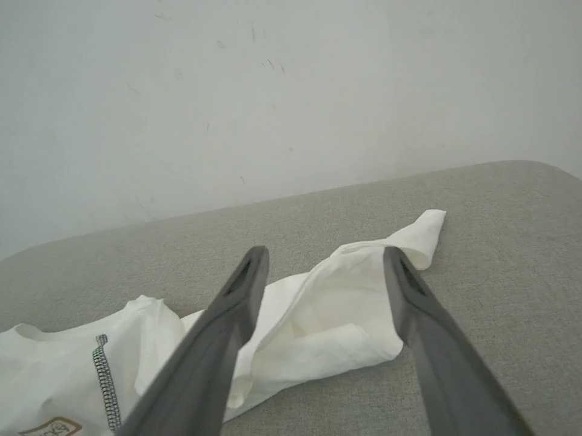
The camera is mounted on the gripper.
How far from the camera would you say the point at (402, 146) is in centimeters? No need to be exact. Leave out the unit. 60
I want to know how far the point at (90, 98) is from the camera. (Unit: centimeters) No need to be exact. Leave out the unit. 63
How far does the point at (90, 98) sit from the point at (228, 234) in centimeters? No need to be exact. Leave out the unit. 44
